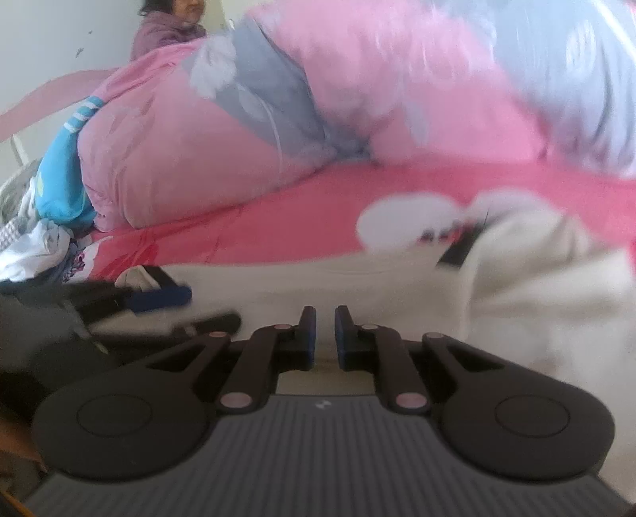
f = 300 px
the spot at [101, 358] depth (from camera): 0.103 metres
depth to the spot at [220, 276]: 0.240 metres
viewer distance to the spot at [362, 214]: 0.294 metres
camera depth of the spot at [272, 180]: 0.370 metres
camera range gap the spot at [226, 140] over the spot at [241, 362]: 0.266 metres
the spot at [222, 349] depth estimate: 0.078 metres
